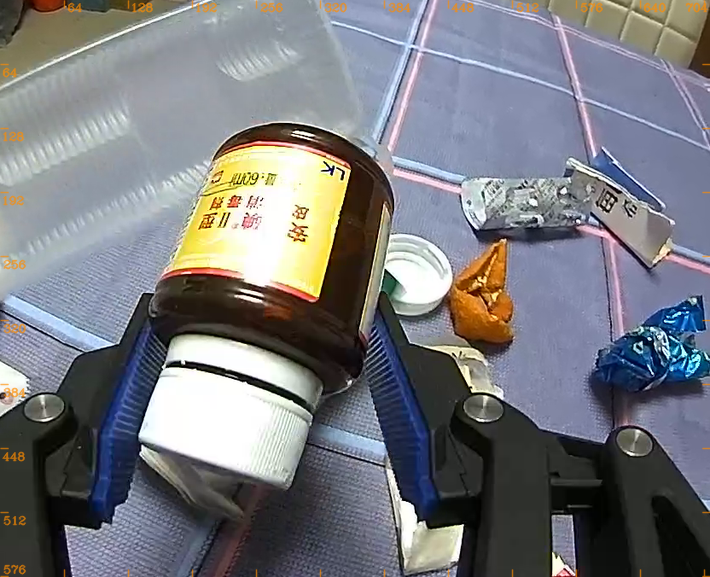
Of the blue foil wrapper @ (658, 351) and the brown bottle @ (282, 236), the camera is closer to the brown bottle.
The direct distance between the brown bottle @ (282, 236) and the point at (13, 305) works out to 6.8 in.
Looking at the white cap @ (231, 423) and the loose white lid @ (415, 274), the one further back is the loose white lid.
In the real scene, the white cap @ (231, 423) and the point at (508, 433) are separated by 1.7 in, point to point.
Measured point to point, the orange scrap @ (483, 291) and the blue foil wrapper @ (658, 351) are 3.6 in apart.
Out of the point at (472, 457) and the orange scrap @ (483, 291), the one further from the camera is the orange scrap @ (483, 291).
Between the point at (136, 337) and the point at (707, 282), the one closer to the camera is the point at (136, 337).
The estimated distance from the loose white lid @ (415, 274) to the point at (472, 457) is 6.8 in.
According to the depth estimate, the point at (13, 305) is 7.8 in from the camera.
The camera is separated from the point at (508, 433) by 3.1 in.
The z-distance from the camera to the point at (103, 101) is 4.9 in.
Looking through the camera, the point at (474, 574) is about 2.2 in away.
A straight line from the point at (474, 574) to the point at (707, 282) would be 12.7 in long.
